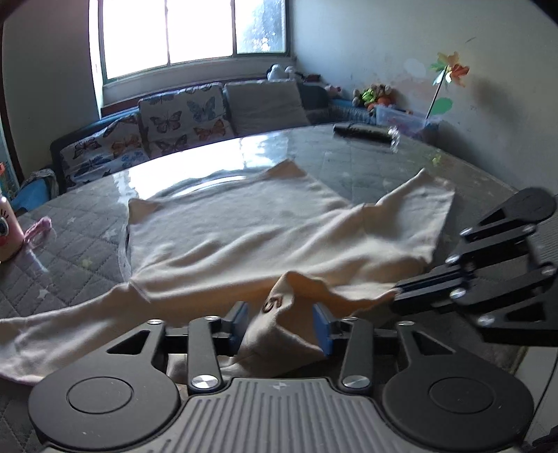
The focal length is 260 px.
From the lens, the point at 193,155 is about 21 in away.
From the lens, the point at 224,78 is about 87 in away.
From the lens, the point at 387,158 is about 20 in away.
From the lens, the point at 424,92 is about 56 in away.
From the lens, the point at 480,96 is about 41 in away.
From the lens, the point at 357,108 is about 71 in away.
